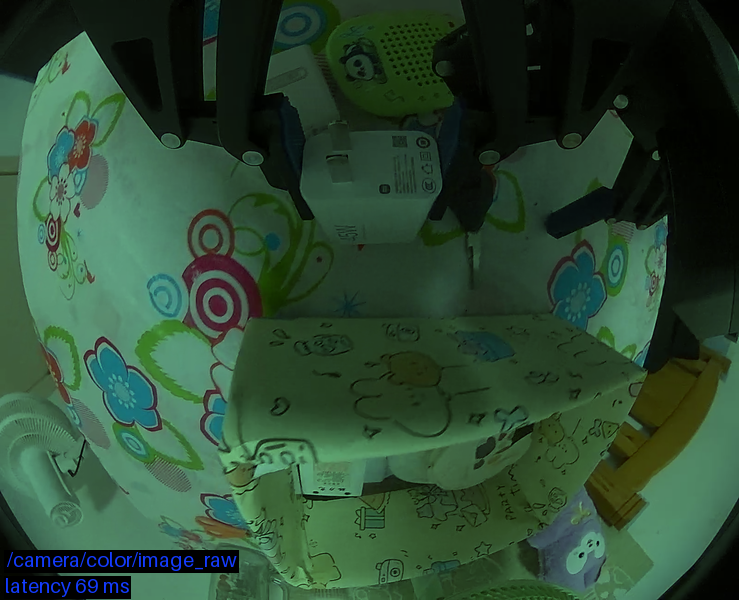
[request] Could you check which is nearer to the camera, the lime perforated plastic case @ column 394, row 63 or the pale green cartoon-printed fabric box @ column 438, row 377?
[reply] the pale green cartoon-printed fabric box
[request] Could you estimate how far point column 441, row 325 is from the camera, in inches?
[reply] roughly 5.7 inches
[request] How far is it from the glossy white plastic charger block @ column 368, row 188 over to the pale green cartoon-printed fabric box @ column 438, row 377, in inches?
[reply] roughly 2.7 inches
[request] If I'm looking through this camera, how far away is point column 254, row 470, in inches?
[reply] roughly 2.8 inches
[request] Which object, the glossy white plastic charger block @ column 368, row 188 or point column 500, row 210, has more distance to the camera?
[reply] point column 500, row 210
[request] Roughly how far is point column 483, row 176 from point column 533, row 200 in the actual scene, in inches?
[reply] roughly 1.8 inches
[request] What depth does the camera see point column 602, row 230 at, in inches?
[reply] roughly 7.2 inches
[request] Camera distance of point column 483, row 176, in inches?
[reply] roughly 5.9 inches
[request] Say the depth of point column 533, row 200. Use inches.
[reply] roughly 6.5 inches
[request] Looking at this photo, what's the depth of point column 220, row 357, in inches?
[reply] roughly 6.1 inches
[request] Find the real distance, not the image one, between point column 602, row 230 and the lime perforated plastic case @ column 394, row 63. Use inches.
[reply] roughly 8.3 inches
